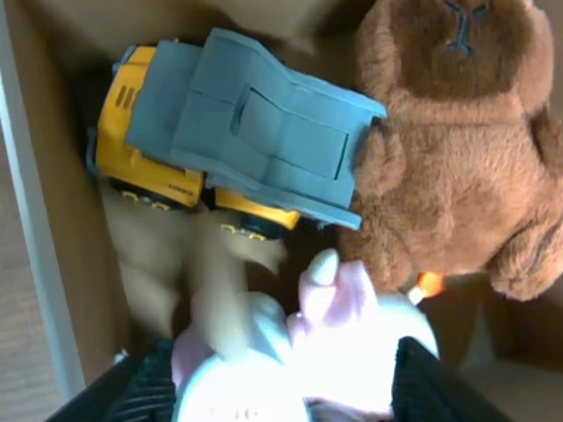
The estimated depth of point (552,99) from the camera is 17 cm.
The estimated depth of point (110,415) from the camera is 7 cm.
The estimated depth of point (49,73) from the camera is 15 cm.
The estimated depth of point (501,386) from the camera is 21 cm.
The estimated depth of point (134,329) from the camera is 20 cm.
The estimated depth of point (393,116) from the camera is 16 cm.
